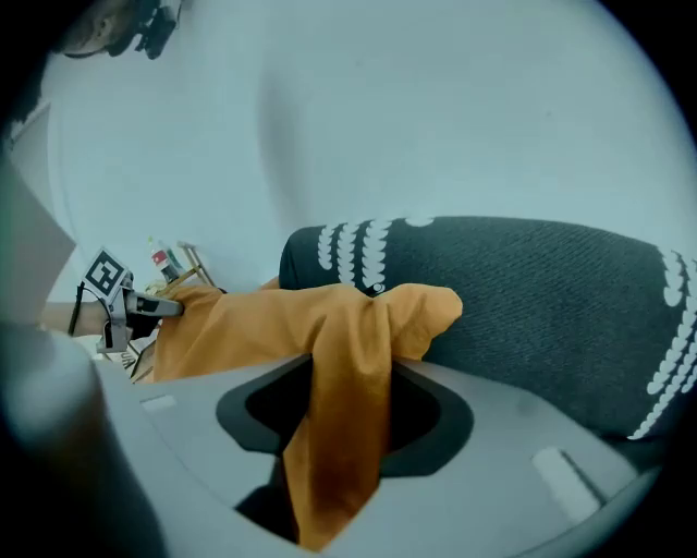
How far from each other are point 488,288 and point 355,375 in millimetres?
187

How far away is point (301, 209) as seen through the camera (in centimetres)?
44.7

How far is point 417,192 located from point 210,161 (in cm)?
122.2

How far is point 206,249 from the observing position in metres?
0.779

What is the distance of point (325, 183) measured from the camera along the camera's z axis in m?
0.344

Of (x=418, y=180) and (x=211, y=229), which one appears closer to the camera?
(x=418, y=180)

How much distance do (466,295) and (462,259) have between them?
4.7 cm

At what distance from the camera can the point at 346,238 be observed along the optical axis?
0.316 meters

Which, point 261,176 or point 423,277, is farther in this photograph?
point 261,176

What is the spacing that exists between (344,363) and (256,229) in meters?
0.821

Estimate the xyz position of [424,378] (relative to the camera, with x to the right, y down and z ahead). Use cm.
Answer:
(3.7, 5.0, 6.8)

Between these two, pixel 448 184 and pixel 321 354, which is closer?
pixel 321 354

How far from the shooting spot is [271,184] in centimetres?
47.2

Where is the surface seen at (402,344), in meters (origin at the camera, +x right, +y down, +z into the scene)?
(0.034, 0.044, 0.097)

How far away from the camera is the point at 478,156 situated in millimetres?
150

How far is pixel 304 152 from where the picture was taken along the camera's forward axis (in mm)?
327

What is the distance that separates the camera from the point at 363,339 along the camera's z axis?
9.6 centimetres

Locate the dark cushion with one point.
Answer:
(524, 305)
